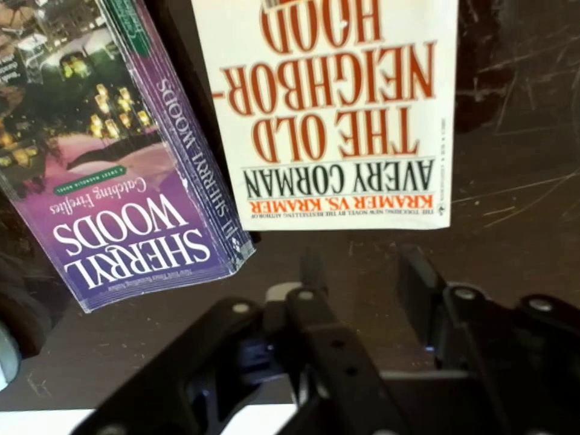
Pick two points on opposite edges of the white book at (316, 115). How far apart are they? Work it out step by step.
Actual span ≈ 10.9 cm
Endpoints: (215, 115), (453, 115)
Apparent span = 453 - 215 = 238 px
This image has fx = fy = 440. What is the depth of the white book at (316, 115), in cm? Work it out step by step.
Distance = focal length * actual span / apparent span = 440 * 10.9 / 238 = 20.2 cm
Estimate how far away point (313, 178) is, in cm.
21.7
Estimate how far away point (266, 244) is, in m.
0.270
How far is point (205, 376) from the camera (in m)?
0.096
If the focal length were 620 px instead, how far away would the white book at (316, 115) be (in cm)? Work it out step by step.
Distance = focal length * actual span / apparent span = 620 * 10.9 / 238 = 28.4 cm
